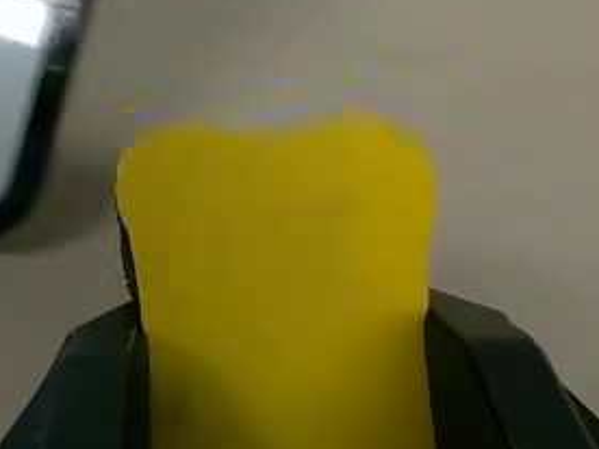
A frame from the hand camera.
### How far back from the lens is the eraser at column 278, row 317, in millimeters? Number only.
86

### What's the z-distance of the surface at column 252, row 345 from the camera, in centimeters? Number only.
8.5

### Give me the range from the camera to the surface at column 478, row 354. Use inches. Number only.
3.2

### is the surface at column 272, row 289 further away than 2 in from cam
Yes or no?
yes

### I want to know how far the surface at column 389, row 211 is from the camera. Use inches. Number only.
3.7

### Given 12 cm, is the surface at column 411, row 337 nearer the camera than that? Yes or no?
yes

